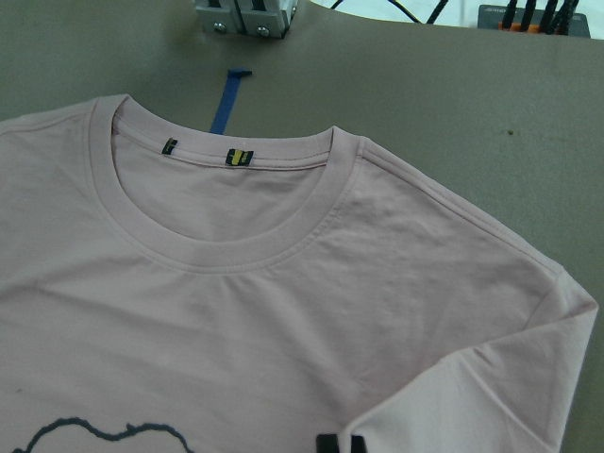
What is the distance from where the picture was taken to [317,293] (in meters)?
0.250

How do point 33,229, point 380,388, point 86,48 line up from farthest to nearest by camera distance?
point 86,48
point 33,229
point 380,388

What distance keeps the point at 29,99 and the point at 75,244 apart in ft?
0.428

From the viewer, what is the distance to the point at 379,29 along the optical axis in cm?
30.8

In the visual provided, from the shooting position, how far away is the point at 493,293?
0.238 m

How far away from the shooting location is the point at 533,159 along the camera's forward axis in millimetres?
262

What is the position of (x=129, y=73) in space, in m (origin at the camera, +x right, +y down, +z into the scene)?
(-0.128, -0.112, 0.323)

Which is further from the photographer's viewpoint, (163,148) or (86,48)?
(86,48)

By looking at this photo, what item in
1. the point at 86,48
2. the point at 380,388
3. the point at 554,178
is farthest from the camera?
the point at 86,48

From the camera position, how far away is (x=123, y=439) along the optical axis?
23.6 centimetres

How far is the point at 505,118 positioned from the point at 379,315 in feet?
0.485

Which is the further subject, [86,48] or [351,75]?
[86,48]

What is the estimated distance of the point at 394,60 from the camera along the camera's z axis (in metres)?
0.298

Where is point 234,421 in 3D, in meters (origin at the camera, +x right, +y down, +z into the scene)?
(-0.036, 0.105, 0.232)

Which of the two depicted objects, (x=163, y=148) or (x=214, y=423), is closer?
(x=214, y=423)

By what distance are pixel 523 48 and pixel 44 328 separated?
0.352 m

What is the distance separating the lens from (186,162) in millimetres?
291

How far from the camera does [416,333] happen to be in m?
0.236

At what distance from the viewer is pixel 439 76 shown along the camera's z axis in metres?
0.290

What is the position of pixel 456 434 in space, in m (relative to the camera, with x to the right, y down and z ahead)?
(0.073, 0.100, 0.207)

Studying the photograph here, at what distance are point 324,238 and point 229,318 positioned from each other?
7.2 cm

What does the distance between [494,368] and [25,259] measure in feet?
0.945

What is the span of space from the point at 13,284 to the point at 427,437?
0.259 m
